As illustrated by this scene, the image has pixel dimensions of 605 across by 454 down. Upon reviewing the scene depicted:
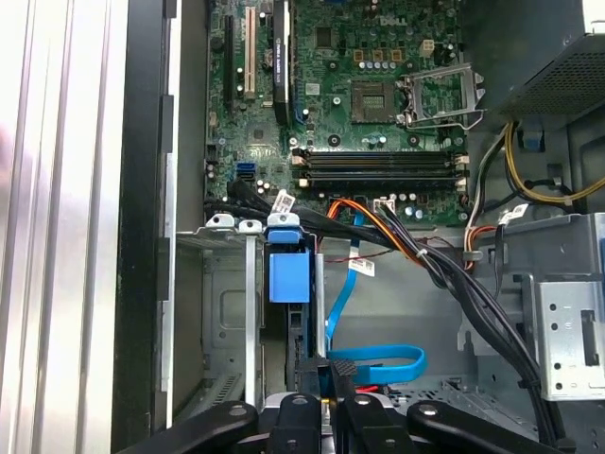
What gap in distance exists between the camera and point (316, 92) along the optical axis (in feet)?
1.20

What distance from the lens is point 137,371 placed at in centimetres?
18.3

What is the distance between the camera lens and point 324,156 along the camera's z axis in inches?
13.84

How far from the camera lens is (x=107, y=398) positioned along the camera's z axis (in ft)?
1.16

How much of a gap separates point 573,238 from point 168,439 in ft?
0.77

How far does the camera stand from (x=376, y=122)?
35.8 cm

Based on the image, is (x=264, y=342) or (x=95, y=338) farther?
(x=95, y=338)

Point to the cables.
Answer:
(417, 251)

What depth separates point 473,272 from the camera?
323 mm

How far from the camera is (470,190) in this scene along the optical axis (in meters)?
0.36

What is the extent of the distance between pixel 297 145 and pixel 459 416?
291 mm

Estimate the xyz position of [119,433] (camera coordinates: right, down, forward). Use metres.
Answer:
(-0.088, 0.097, 0.179)

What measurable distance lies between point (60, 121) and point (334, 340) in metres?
0.36

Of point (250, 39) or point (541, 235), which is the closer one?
point (541, 235)

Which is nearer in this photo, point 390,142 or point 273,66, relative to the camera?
point 273,66

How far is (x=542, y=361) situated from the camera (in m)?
0.20

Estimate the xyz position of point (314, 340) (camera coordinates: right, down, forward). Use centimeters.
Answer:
(0.8, 6.1, 21.2)

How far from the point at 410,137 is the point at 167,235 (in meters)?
0.26
